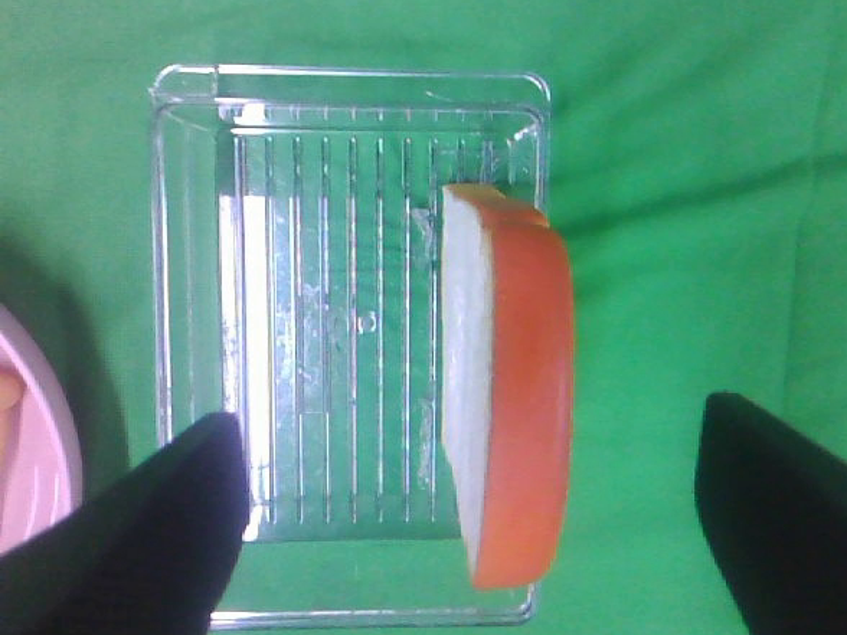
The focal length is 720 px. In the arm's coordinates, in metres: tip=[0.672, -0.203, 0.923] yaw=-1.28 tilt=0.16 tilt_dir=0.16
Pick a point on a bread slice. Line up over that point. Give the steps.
Bread slice: pixel (507, 285)
Where the gripper would land: (443, 267)
Gap right in the picture ≈ 0.012 m
Gap up in the picture ≈ 0.018 m (measured in the arm's xy plane; from this camera angle, the point appears below the landing spot)
Picture right, in the arm's axes = (cos(yaw), sin(yaw)) = (cos(-1.28), sin(-1.28)) = (0.287, -0.958)
Picture up, in the arm's axes = (-sin(yaw), cos(yaw)) = (0.958, 0.287)
Move = gap right * picture right + gap up * picture up = 0.012 * (0.287, -0.958) + 0.018 * (0.958, 0.287) = (0.021, -0.006) m
Target = tip + move = (0.672, -0.203) + (0.021, -0.006) = (0.693, -0.209) m
Length of the move = sqrt(0.021^2 + (-0.006)^2) = 0.022 m
Lined up already (within 0.02 m)? 0.022 >= 0.02, so no
